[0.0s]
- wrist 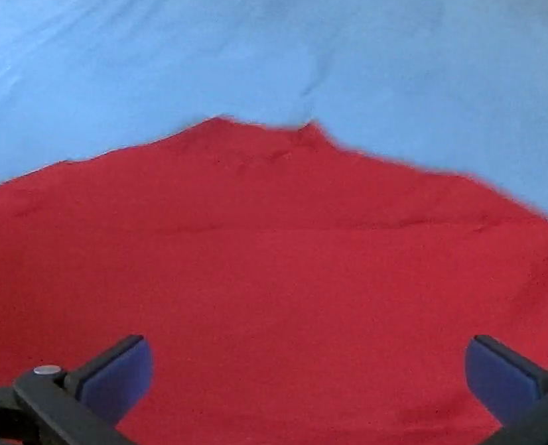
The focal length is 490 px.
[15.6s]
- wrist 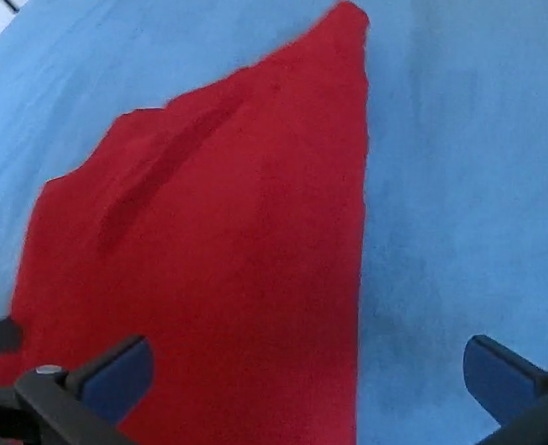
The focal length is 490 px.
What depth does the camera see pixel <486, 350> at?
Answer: 11.3cm.
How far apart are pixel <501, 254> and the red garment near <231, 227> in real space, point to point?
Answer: 12.2cm.
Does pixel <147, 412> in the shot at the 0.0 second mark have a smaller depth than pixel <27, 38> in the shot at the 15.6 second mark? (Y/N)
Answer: Y.
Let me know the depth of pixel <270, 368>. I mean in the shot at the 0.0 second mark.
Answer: 26.5cm.
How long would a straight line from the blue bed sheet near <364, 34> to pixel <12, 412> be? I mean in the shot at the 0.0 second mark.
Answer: 50.4cm.
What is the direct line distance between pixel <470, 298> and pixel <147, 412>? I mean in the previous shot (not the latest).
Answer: 20.0cm.
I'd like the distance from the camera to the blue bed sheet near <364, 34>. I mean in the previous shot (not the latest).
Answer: 49.9cm.
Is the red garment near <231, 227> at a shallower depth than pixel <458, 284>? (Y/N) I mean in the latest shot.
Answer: N.
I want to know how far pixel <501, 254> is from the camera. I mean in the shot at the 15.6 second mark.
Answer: 18.7cm.
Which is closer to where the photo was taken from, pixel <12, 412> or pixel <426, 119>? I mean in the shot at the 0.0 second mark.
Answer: Pixel <12, 412>.
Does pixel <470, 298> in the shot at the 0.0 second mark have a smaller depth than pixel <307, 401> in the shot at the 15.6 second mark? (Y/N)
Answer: N.
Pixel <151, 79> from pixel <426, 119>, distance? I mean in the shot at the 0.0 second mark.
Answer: 27.4cm.
